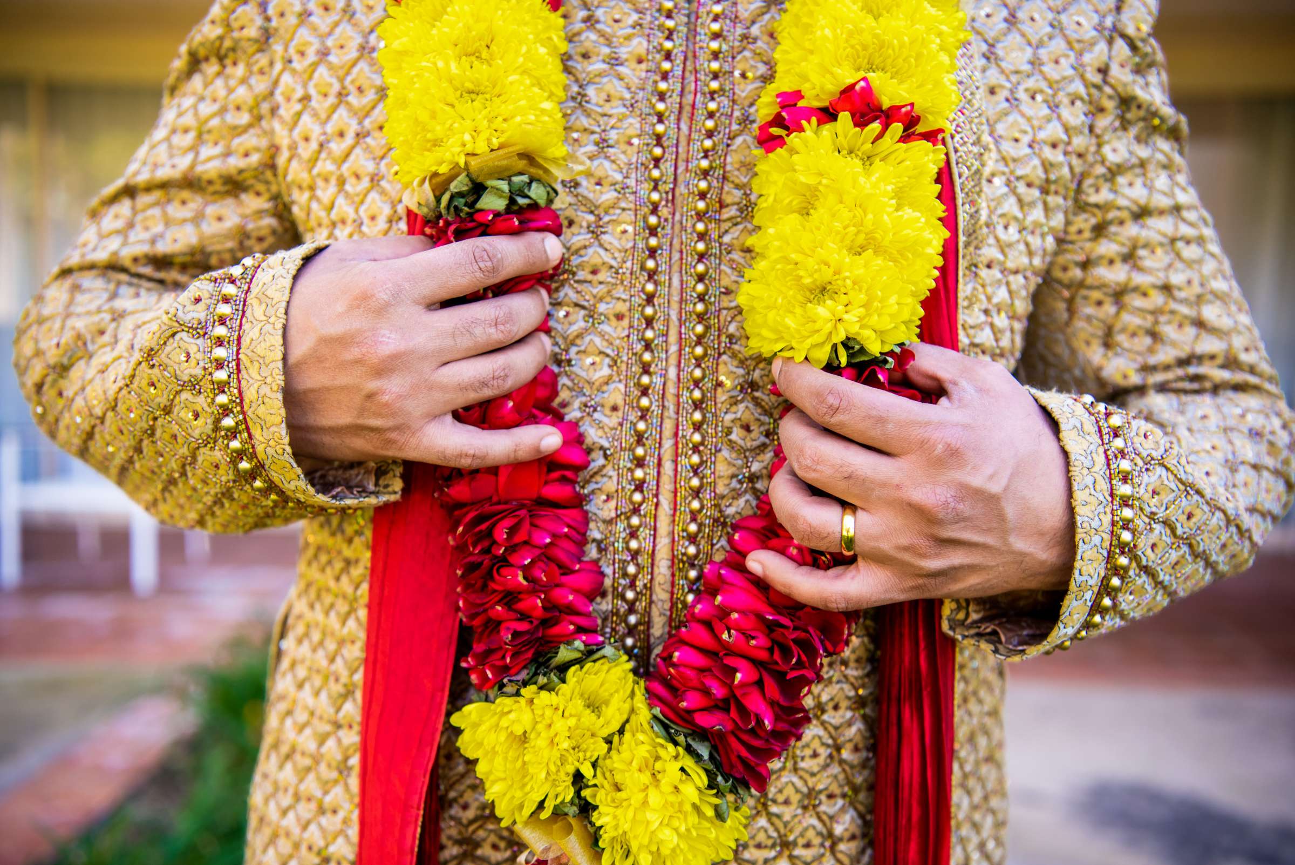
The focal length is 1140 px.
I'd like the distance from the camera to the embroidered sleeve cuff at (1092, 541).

The camera's distance to the embroidered sleeve cuff at (1092, 541) comes out to 48.7 cm.

